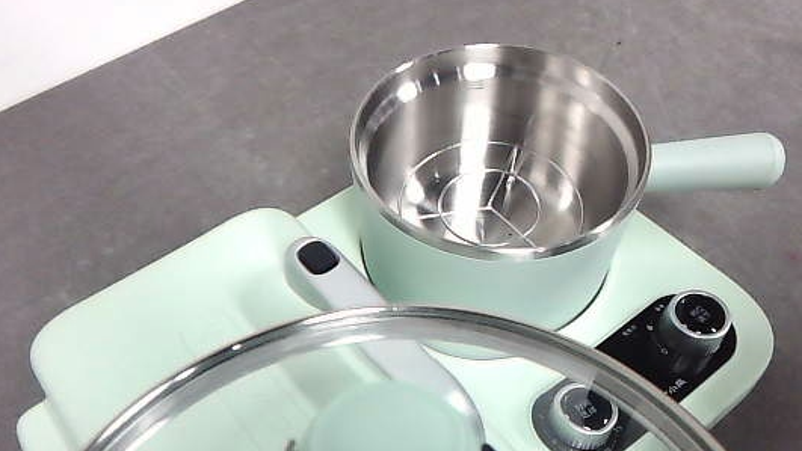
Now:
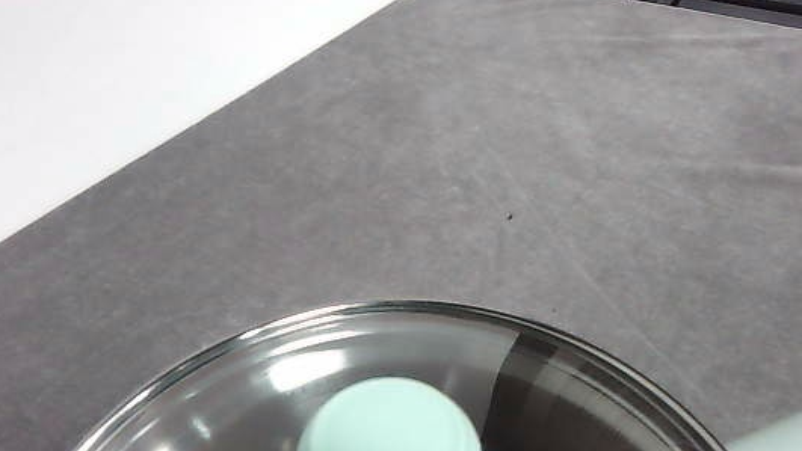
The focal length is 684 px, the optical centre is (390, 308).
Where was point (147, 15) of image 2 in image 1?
out of view
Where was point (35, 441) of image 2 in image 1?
[287, 117]
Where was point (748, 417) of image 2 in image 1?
[722, 193]
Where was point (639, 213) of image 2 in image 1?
[713, 58]
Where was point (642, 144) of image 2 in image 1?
[740, 9]
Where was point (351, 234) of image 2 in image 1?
[501, 33]
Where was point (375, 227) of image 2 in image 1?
[520, 31]
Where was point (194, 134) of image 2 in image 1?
out of view
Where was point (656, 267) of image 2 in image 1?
[707, 97]
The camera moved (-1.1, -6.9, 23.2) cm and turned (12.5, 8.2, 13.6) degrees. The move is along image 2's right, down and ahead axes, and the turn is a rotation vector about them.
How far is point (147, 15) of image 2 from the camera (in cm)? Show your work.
Same point in image 1: out of view, so can't triangulate
Depth by eye ~ 51.0 cm
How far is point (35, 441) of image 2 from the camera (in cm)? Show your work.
Same point in image 1: (287, 117)
Lens distortion: small
With the camera's turn undone = (287, 117) rotated by (-12.5, -8.2, -13.6) degrees = (164, 307)
Shift in y = 307 - 441 = -134 px
Pixels from centre = 307 - 308 = -1 px
Depth = (focal length * move down - pixels from centre * move ahead) / shift = (684 * (-6.9) - (-1) * 23.2) / (-134) = (-4719.6 - (-23.2)) / (-134) = -4696.4 / (-134) = 35.0 cm
